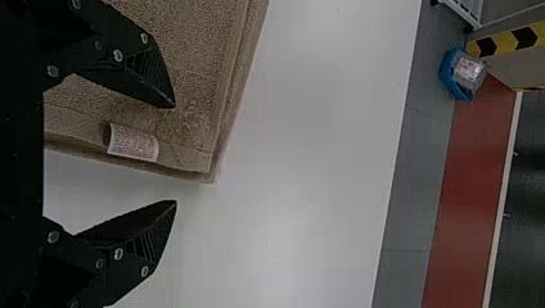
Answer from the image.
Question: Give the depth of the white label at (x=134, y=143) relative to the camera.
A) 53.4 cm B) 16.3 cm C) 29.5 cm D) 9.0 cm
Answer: B

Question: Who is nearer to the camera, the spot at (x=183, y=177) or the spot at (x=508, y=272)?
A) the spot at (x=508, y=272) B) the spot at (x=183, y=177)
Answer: B

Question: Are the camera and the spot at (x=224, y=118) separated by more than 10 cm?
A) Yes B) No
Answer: A

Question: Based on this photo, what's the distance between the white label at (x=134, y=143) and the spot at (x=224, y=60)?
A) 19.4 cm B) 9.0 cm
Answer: B

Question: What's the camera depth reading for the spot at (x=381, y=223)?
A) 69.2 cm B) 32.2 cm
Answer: B

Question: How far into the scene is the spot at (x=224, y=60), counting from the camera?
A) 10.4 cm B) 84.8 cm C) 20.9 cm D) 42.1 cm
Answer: C

